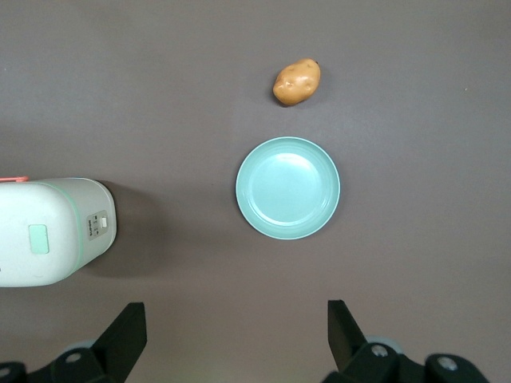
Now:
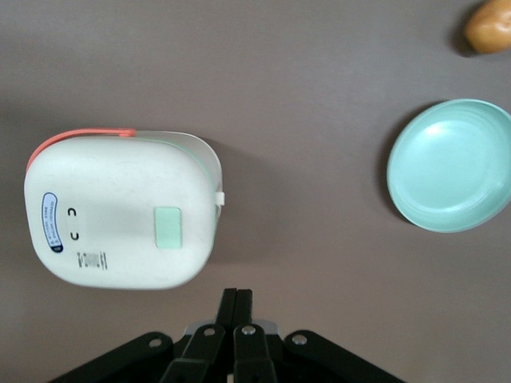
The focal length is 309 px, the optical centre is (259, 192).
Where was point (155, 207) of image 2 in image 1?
[29, 225]
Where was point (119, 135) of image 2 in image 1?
[15, 181]
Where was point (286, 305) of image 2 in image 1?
[181, 311]
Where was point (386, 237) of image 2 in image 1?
[252, 248]
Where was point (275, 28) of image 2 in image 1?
[145, 100]
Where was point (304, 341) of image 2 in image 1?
on the gripper
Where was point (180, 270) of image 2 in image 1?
[50, 269]
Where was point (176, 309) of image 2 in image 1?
[94, 320]
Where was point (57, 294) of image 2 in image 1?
[0, 312]
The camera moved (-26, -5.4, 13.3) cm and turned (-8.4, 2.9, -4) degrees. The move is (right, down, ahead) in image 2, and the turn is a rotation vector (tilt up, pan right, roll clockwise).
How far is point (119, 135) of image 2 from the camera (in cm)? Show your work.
In image 1: (15, 181)
Lens distortion: small
With the camera's turn undone = (15, 181) rotated by (8.4, -2.9, 4) degrees = (-14, 115)
Disparity in x = -14 − 119 = -133 px
Pixels from centre = -14 − 259 = -273 px
Depth = (focal length × move right − pixels from centre × move ahead) / disparity = (309 × (-26) − (-273) × 13.3) / (-133) = (-8034 − (-3630.9)) / (-133) = -4403.1 / (-133) = 33.1 cm
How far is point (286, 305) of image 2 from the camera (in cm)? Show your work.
In image 1: (181, 311)
Lens distortion: small
With the camera's turn undone = (181, 311) rotated by (8.4, -2.9, 4) degrees = (161, 257)
Disparity in x = 161 − 286 = -125 px
Pixels from centre = 161 − 259 = -98 px
Depth = (focal length × move right − pixels from centre × move ahead) / disparity = (309 × (-26) − (-98) × 13.3) / (-125) = (-8034 − (-1303.4)) / (-125) = -6730.6 / (-125) = 53.8 cm
